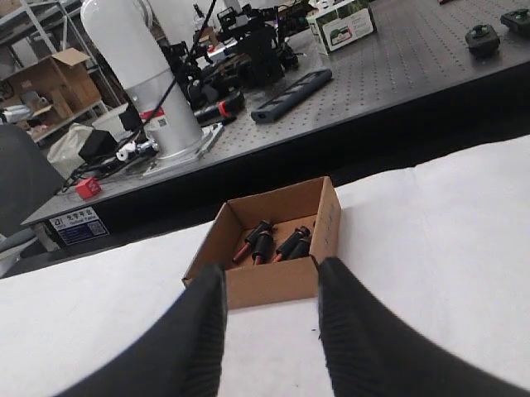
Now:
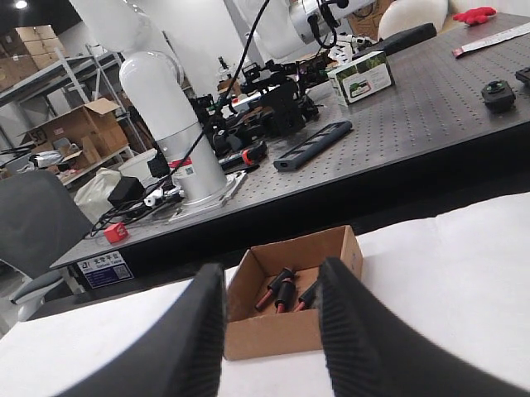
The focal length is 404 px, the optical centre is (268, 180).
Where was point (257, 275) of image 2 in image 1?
[235, 228]
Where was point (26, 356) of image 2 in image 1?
[0, 313]
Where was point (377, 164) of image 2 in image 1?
[357, 113]
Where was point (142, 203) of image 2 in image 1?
[114, 158]
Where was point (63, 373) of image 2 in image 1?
[38, 330]
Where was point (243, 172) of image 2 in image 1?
[219, 124]
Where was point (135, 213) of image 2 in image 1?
[108, 168]
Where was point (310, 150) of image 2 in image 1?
[288, 101]
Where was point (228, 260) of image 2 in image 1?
[204, 214]
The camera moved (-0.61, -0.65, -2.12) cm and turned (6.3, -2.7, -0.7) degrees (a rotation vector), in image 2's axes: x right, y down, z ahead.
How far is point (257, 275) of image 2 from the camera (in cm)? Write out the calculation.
Same point in image 1: (235, 228)
Lens distortion: small
Without the rotation = (235, 228) rotated by (-6.3, 2.7, 0.7) degrees = (253, 273)
Disparity in x = 253 - 257 = -4 px, too small to triangulate
Estimated depth ≈ 57.1 cm
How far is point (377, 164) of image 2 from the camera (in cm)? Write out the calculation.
Same point in image 1: (357, 113)
Lens distortion: small
Without the rotation = (357, 113) rotated by (-6.3, 2.7, 0.7) degrees = (377, 159)
Disparity in y = 159 - 164 = -5 px, too small to triangulate
Estimated depth ≈ 66.3 cm
